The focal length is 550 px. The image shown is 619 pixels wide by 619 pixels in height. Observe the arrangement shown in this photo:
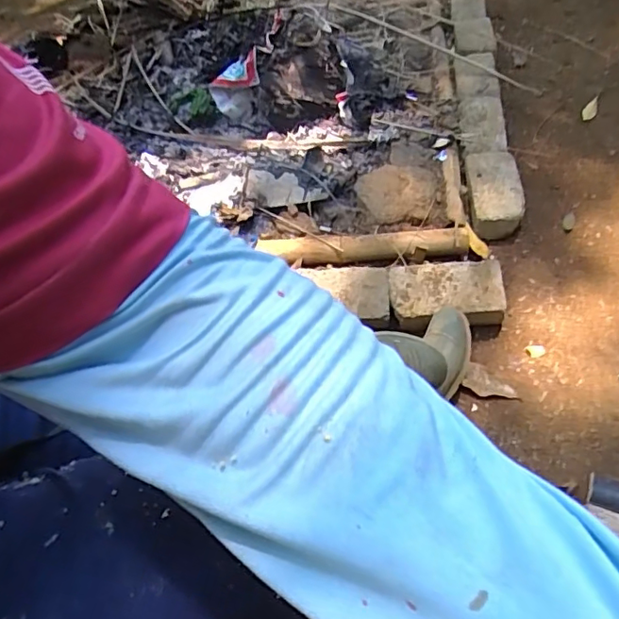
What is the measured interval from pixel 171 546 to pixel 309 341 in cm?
15.4

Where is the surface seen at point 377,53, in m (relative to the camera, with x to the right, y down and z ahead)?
(0.190, -0.713, 1.495)

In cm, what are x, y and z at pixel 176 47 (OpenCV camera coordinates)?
(-47.7, -94.6, 199.1)

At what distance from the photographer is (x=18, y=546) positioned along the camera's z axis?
29.8cm

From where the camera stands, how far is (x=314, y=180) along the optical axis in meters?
1.20

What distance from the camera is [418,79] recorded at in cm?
146.7

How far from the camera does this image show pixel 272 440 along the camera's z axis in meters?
0.19

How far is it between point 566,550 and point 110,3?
8.072 feet

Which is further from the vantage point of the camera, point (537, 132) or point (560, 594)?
point (537, 132)

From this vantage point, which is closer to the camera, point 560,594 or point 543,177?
point 560,594

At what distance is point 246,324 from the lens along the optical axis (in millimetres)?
206

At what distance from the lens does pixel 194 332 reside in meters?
0.21

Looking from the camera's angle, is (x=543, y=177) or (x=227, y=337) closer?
(x=227, y=337)

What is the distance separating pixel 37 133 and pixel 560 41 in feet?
5.89

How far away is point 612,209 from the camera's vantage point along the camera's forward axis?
1.17m

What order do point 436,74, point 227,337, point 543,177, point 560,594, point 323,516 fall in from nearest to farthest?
1. point 560,594
2. point 323,516
3. point 227,337
4. point 543,177
5. point 436,74

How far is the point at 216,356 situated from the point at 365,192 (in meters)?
1.05

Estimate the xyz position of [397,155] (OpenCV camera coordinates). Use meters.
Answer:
(0.214, -0.374, 1.311)

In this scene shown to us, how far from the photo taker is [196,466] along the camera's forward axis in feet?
0.67

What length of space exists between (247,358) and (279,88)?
1.39 meters

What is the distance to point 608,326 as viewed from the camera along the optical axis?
1.00 m

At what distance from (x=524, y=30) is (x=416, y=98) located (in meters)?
0.55

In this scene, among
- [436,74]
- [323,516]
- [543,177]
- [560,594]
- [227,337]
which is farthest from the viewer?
[436,74]
